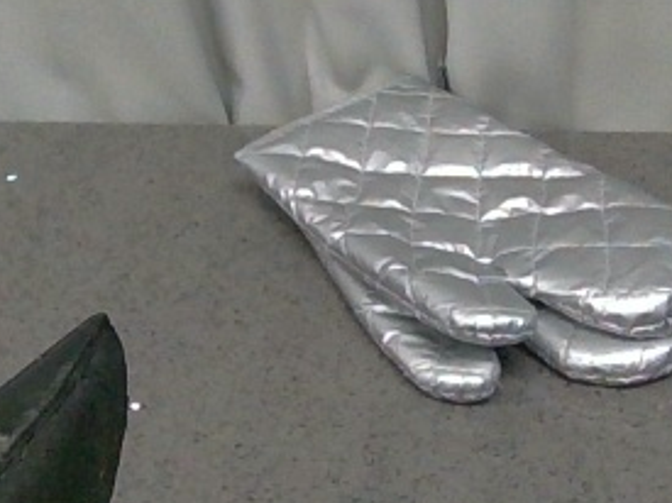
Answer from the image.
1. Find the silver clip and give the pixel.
No silver clip in view, so I can't say.
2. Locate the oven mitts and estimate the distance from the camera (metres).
(480, 230), 0.542 meters
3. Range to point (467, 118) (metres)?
0.619 meters.
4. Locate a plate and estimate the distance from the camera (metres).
I can't tell, because I don't see any plate.
